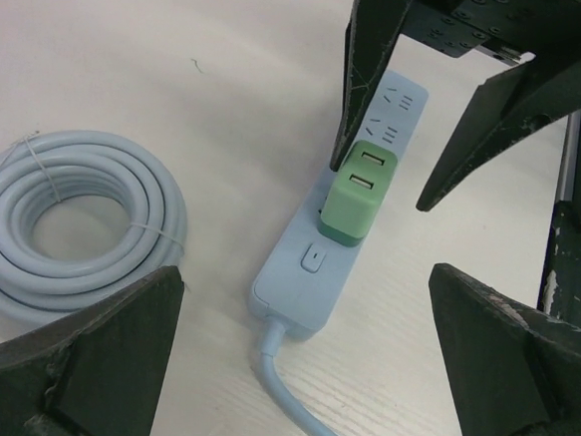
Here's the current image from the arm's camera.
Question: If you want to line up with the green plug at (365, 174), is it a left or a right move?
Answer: Right.

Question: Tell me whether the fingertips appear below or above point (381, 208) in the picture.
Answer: Below.

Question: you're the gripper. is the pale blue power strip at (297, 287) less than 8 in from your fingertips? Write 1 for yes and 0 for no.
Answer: 1

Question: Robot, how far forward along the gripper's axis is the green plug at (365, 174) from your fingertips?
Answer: 78 mm.

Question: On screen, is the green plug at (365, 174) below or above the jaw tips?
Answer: Above.

